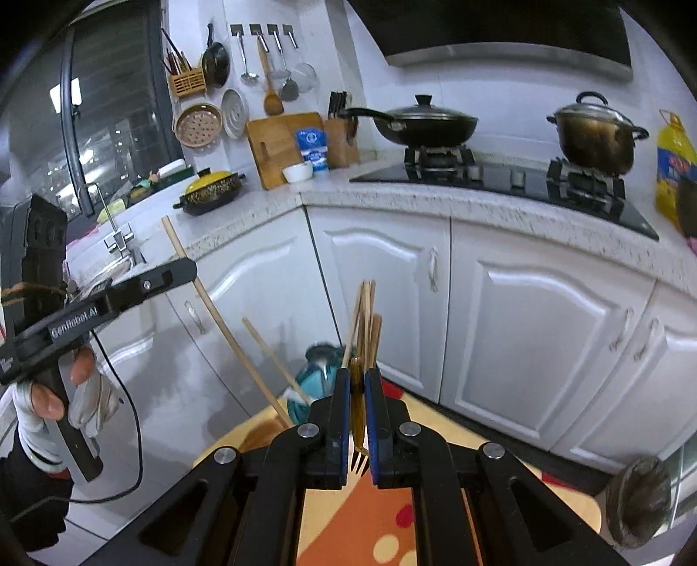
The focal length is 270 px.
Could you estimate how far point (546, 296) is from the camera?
0.420m

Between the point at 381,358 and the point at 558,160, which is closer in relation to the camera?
the point at 558,160

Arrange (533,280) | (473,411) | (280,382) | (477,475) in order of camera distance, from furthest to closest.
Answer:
(280,382), (473,411), (533,280), (477,475)

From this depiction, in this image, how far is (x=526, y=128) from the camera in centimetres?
61.1

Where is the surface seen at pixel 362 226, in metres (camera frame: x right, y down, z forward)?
(0.028, -0.207, 0.653)

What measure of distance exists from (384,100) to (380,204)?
0.743 meters

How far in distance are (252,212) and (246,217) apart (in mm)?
19

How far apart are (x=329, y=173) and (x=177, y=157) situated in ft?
2.473

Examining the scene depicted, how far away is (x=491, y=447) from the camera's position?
65mm

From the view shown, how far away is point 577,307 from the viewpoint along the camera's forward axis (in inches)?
14.79

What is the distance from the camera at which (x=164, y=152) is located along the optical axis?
0.858 m

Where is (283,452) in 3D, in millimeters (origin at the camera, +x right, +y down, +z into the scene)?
(-19, 41, 67)

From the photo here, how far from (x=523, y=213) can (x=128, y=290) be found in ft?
1.635

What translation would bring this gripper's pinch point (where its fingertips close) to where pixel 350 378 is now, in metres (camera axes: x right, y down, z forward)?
(-0.001, -0.006, -0.013)

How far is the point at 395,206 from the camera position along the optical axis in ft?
1.725

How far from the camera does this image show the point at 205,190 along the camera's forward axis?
762 mm

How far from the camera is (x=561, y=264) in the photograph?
1.199 ft

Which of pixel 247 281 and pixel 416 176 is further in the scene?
pixel 247 281

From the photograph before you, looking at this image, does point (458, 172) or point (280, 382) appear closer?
point (458, 172)

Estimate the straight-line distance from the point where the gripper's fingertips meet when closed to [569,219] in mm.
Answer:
429

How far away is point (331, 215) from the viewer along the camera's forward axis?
0.700 m

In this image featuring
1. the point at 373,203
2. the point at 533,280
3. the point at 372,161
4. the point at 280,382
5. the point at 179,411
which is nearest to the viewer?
the point at 533,280

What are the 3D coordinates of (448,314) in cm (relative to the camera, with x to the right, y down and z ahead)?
(23.9, 1.3, 62.9)

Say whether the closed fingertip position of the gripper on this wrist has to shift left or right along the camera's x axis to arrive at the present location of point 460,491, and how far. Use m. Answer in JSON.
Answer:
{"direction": "right", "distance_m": 0.026}

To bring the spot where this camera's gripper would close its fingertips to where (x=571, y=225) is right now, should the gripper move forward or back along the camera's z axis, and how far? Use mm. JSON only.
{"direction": "forward", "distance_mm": 172}

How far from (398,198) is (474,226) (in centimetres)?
16.2

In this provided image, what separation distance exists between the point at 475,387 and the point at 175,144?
1.564 meters
